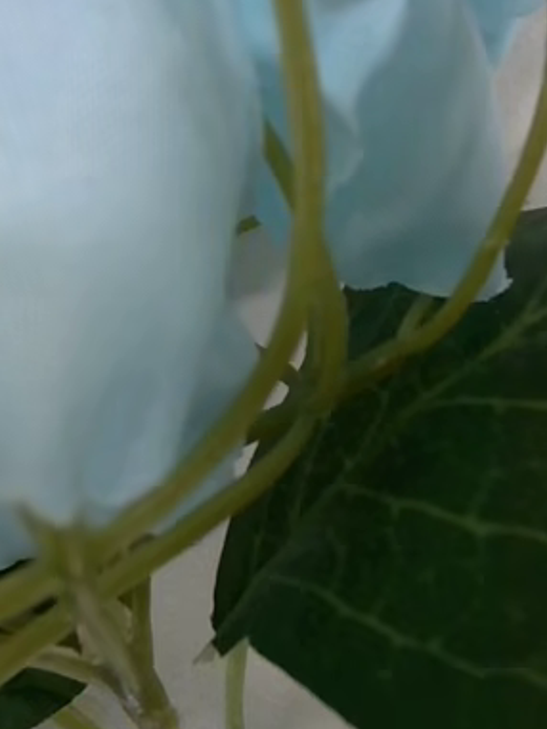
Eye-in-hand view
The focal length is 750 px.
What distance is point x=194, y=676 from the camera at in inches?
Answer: 4.1 inches
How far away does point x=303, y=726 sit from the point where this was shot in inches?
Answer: 4.2 inches
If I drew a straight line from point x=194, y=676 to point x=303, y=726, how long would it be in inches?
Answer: 0.7 inches
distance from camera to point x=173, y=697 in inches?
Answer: 4.0 inches
